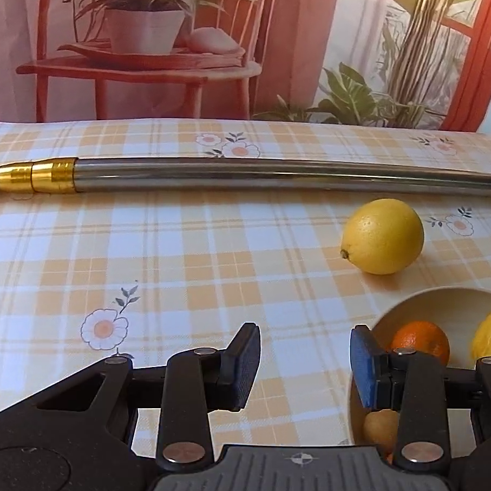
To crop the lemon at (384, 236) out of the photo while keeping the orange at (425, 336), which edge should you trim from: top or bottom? top
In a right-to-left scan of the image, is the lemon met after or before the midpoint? before
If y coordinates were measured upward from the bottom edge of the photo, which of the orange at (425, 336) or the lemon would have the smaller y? the orange
